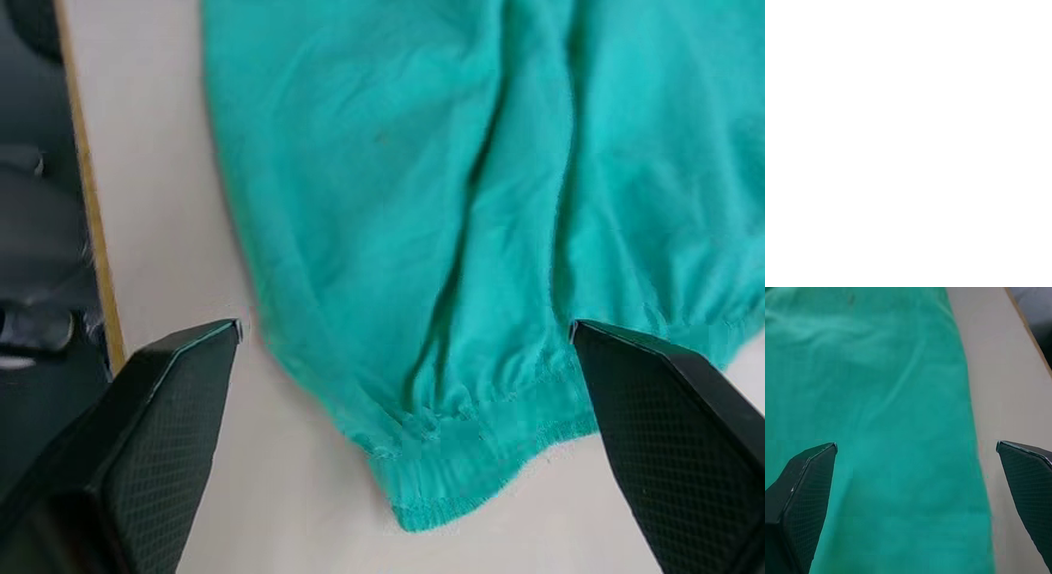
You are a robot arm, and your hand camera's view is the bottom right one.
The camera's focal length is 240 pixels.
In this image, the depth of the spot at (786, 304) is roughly 15.8 cm.
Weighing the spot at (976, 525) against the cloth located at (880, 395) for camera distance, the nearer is the spot at (976, 525).
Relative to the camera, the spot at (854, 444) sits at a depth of 12.8 cm.
